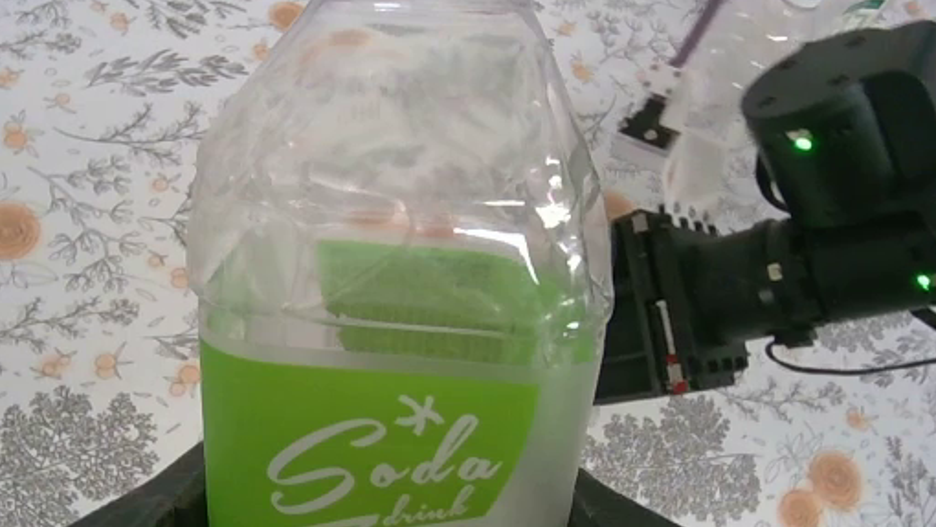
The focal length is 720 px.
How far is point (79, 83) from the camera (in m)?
0.477
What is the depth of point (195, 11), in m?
0.517
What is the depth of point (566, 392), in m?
0.088
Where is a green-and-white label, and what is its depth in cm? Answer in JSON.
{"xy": [390, 507], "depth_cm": 8.7}
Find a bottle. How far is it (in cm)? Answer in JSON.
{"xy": [402, 269], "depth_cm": 8.2}
